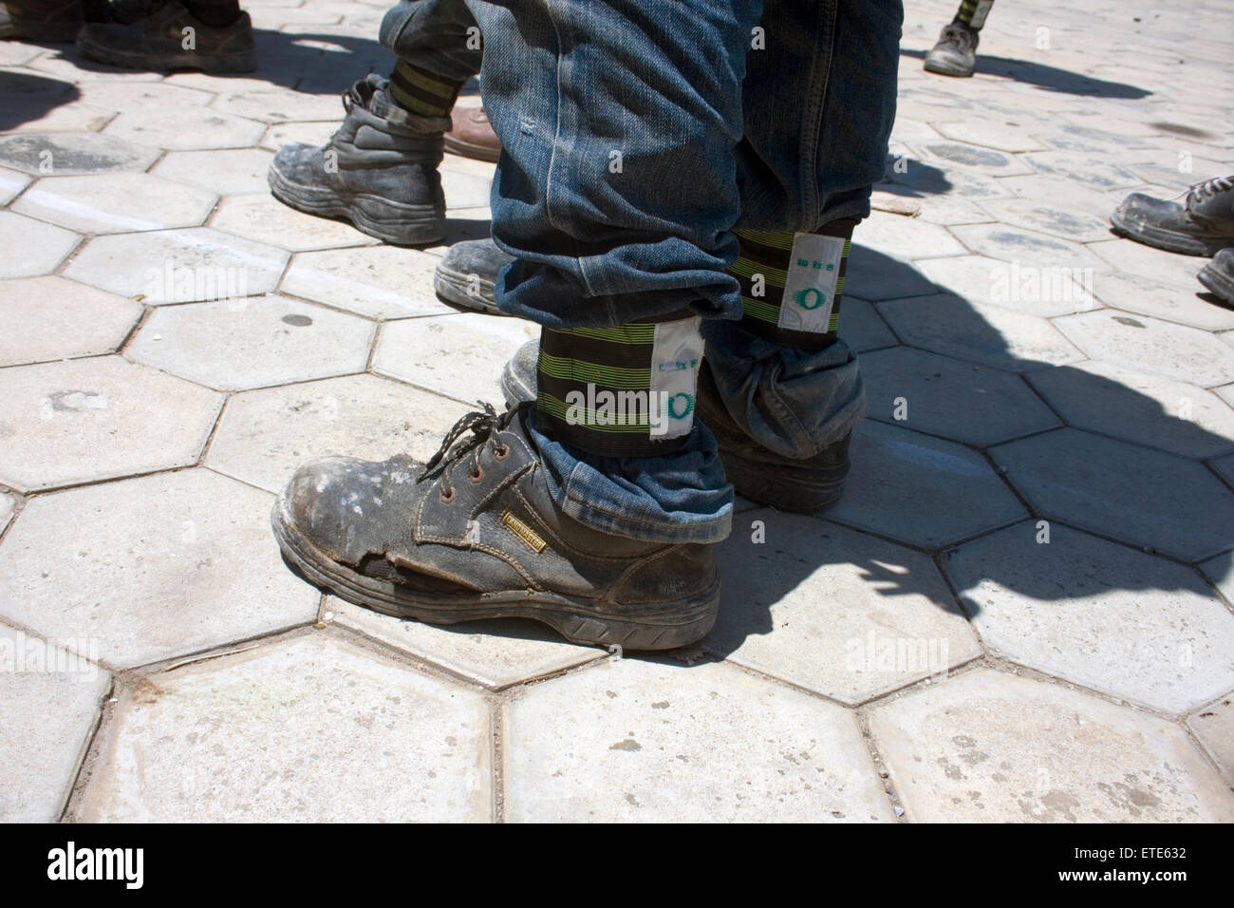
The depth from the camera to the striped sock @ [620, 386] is 92.4 centimeters.
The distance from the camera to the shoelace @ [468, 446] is 100.6 centimeters.
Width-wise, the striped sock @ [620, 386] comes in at 10.0 centimeters.
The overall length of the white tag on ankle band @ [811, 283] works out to 6.9 centimeters.
